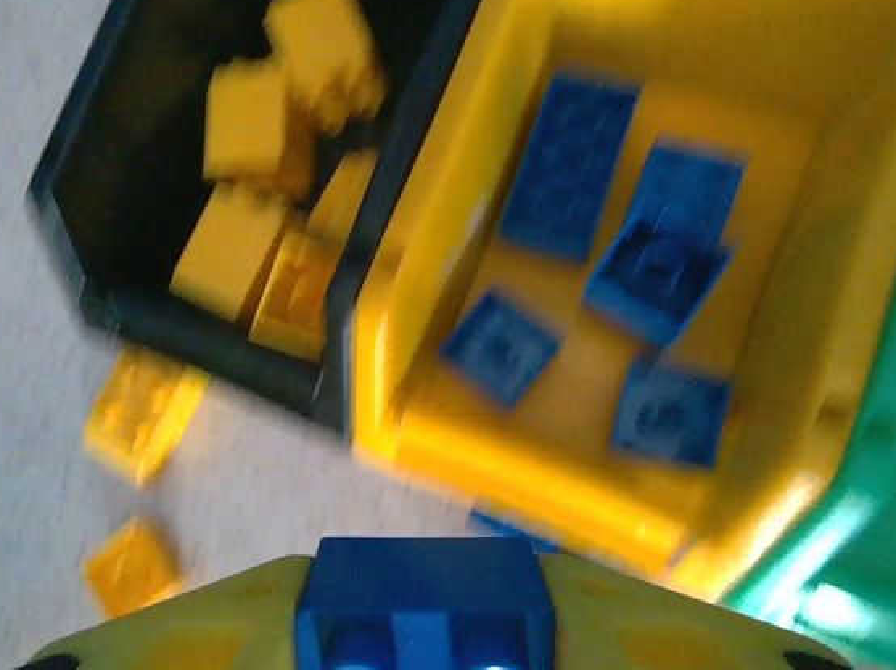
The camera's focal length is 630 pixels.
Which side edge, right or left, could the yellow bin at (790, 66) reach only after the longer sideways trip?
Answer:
left
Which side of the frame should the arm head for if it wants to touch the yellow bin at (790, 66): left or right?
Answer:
right
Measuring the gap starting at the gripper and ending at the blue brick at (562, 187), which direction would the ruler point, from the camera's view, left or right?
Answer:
right
